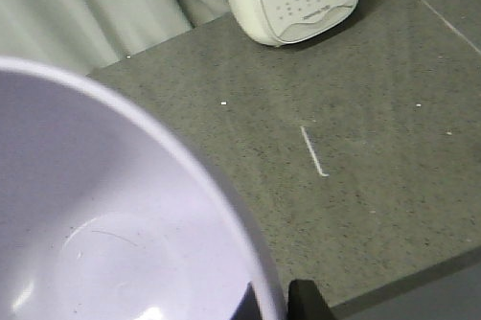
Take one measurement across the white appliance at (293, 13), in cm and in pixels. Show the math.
Actual size ≈ 19.1 cm
Opposite edges: (234, 13), (350, 13)
Size in pixels = 350 - 234 = 116 px
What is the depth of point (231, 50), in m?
0.831
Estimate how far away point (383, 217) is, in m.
0.536
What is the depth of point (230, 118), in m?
0.718
